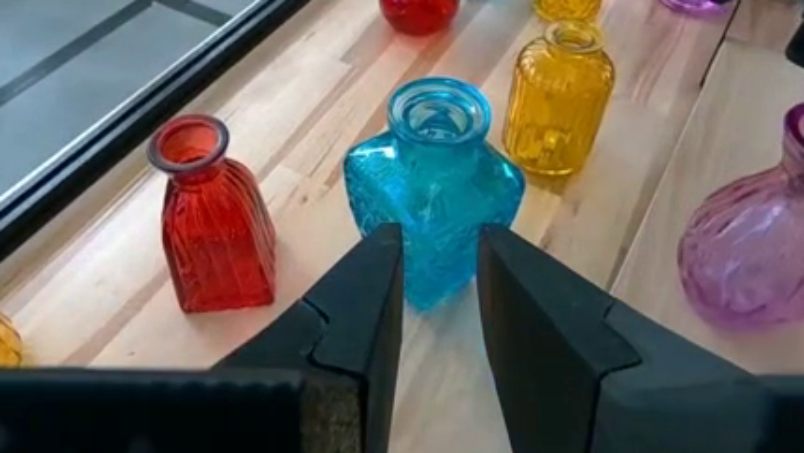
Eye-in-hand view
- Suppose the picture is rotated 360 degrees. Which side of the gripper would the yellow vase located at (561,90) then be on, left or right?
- Right.
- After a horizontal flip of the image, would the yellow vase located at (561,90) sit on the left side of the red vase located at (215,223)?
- Yes.
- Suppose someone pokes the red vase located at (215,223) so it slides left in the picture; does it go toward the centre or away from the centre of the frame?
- Away from the centre.
